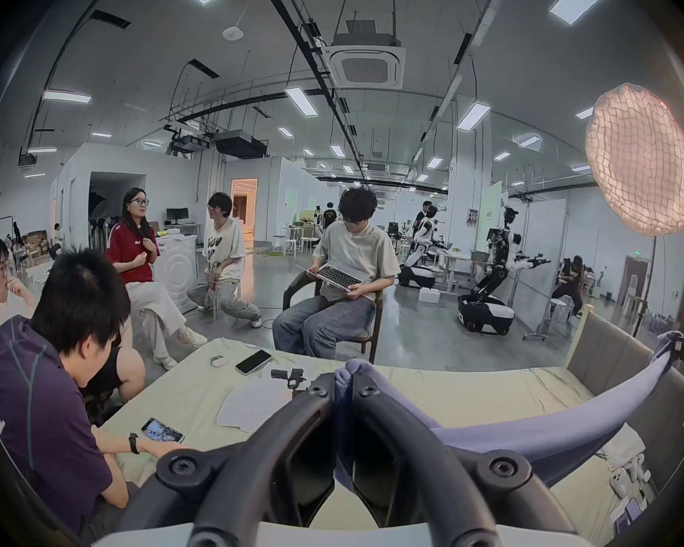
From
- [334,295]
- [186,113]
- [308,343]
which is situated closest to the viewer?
[308,343]

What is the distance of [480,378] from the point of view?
82.7 cm

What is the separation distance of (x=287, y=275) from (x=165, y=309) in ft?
9.862

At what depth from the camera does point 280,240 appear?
6.663 metres

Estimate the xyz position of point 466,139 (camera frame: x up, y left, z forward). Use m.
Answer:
(3.601, -3.298, 4.698)

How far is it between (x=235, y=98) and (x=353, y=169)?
454.1cm

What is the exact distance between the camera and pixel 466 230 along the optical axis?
201.39 inches

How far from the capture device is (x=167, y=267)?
1782mm

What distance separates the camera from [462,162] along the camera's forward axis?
4.885m

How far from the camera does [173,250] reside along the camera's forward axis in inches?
72.32

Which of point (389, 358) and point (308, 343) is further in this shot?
point (389, 358)

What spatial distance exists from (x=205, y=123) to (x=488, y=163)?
8149 mm

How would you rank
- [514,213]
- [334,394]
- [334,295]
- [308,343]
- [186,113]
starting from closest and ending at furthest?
[334,394] → [308,343] → [334,295] → [514,213] → [186,113]

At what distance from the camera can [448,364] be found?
1.695 meters

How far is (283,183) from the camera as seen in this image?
21.199ft

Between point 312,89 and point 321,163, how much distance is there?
3887mm

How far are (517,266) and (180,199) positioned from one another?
8.258 metres

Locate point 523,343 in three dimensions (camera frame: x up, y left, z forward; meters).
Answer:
(-0.818, -2.155, 1.992)

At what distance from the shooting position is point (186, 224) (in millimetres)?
5742

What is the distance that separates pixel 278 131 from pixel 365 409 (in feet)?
26.151

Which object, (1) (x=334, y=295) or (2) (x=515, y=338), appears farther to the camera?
(2) (x=515, y=338)

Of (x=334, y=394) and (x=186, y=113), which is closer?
(x=334, y=394)

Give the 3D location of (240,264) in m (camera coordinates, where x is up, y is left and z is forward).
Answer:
(0.085, 0.956, 1.979)
